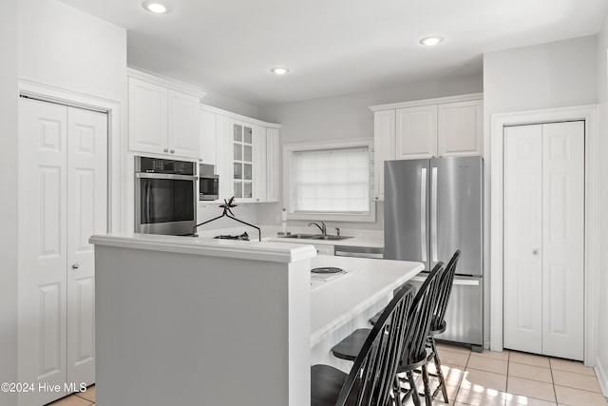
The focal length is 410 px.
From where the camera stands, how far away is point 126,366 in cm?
170

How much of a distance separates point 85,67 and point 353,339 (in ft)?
8.41

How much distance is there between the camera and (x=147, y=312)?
5.40ft

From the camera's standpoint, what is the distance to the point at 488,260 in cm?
370

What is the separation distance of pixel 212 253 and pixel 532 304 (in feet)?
10.5

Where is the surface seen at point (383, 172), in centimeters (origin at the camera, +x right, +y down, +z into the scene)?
(87, -33, 448)

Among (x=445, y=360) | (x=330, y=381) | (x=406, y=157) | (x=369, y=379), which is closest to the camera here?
(x=369, y=379)

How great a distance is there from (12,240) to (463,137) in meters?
3.84

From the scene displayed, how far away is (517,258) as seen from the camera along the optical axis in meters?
3.62

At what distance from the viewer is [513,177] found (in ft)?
11.9

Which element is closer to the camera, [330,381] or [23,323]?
[330,381]

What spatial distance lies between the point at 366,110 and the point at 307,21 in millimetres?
2103

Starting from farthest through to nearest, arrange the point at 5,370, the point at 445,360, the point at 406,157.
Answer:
the point at 406,157
the point at 445,360
the point at 5,370

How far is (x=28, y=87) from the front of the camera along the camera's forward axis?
2.54 m

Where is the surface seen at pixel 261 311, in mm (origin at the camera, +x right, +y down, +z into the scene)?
(-138, 353, 1332)

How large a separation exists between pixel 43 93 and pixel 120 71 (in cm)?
65

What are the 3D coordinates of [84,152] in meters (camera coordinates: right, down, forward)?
(-1.55, -0.35, 2.88)

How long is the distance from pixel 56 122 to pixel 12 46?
49 centimetres

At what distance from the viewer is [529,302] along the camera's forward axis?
3.56 meters

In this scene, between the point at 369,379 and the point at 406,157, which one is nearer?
the point at 369,379

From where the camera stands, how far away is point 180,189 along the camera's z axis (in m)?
3.77

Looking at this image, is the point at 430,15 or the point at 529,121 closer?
the point at 430,15

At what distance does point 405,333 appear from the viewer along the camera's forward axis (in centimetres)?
176
